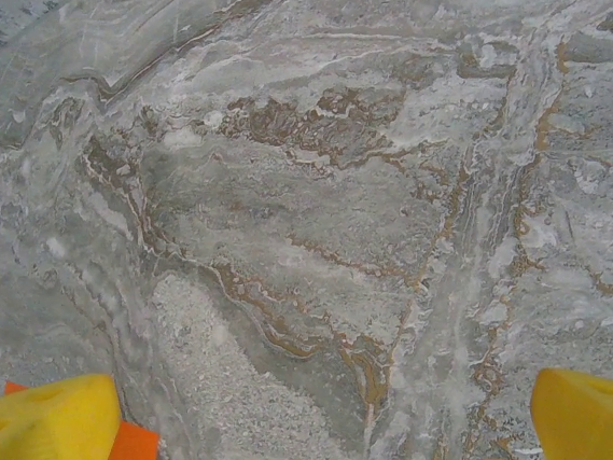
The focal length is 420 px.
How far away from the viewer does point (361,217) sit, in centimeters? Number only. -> 20.4
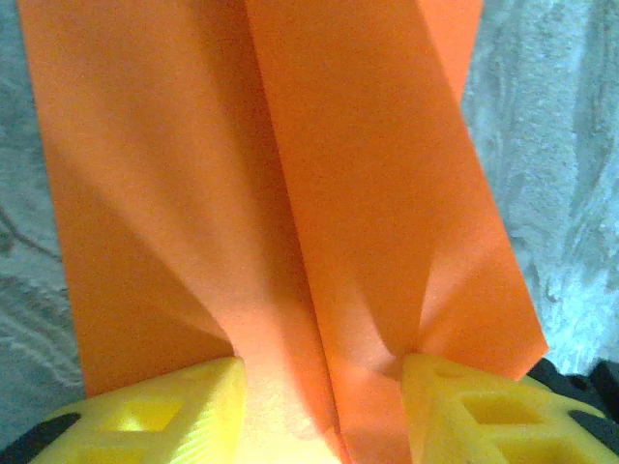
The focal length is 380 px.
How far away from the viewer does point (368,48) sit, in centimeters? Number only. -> 7.2
